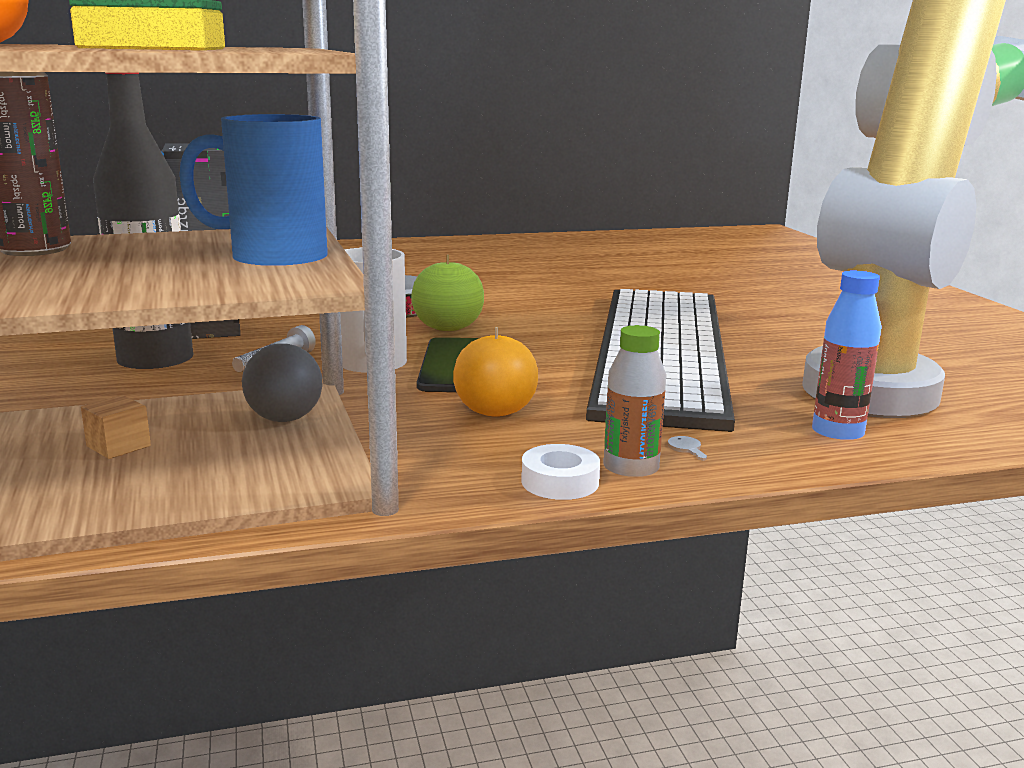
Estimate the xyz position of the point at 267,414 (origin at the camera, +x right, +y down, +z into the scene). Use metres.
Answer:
(-0.203, 0.025, 0.791)

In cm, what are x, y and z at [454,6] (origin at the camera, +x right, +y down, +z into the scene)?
(-9.1, -59.8, 151.2)

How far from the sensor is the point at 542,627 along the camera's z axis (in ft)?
6.442

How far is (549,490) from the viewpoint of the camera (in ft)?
2.331

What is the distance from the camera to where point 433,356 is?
3.268 feet

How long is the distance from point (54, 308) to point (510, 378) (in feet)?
1.215

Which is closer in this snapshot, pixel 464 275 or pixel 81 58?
pixel 81 58

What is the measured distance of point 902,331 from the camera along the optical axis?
873 millimetres

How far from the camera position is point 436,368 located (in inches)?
37.82

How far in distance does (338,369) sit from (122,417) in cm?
21.6

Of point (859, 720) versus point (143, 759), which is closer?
point (143, 759)

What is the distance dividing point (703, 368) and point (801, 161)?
2.919m

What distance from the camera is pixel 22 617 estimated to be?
0.605 meters

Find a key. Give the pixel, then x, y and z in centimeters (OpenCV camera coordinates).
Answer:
(687, 446), at (14.7, 5.2, 80.0)

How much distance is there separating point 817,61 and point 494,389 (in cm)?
310.1

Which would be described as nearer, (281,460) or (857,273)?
(281,460)

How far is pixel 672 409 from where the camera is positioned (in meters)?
0.849

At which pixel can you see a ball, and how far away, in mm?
[282,382], 778 mm

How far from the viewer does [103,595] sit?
61.4cm
